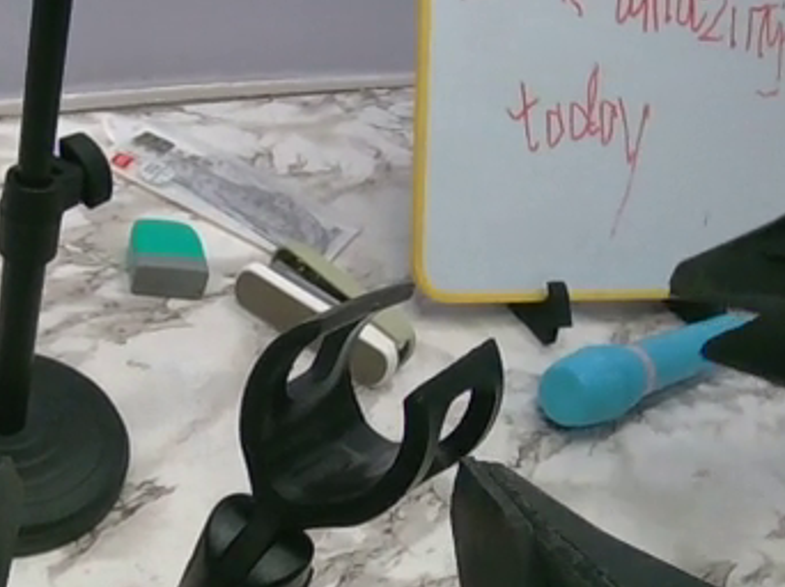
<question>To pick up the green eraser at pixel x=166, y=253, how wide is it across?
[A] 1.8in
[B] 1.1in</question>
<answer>[A] 1.8in</answer>
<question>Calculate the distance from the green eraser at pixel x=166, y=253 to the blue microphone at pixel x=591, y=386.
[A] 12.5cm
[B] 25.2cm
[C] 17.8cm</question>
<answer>[B] 25.2cm</answer>
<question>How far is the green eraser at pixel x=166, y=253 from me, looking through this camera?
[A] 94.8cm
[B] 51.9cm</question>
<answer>[B] 51.9cm</answer>
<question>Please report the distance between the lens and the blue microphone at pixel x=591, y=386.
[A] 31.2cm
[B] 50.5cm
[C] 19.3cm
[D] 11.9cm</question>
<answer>[B] 50.5cm</answer>
